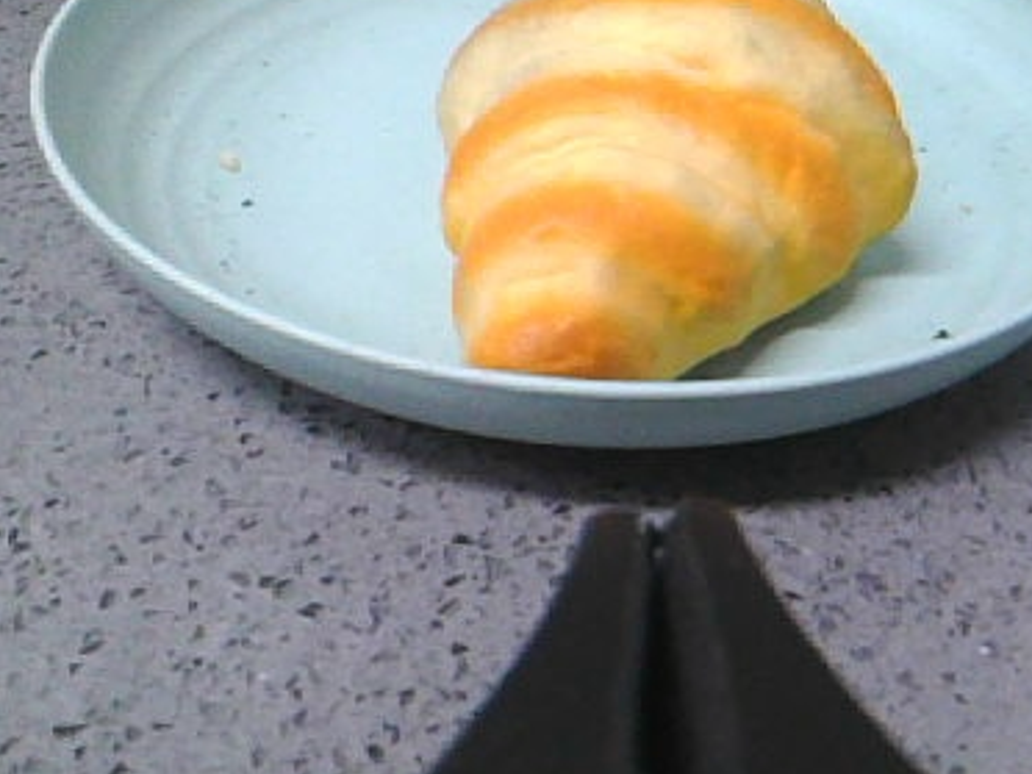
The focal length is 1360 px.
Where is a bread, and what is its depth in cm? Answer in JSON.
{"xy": [664, 173], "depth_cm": 20.2}
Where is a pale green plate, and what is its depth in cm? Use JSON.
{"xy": [223, 134], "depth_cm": 26.3}
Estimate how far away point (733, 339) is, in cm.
21.1
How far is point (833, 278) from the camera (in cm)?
22.6
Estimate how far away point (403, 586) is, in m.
0.180
